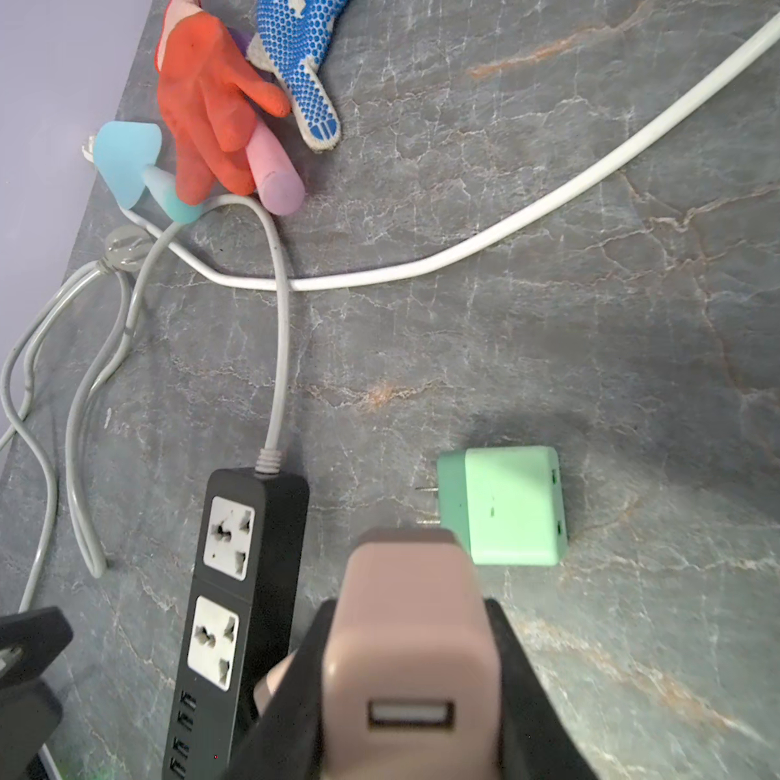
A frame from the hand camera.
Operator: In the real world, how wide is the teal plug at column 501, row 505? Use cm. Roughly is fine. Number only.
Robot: 5
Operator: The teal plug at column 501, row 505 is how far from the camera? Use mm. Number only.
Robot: 167
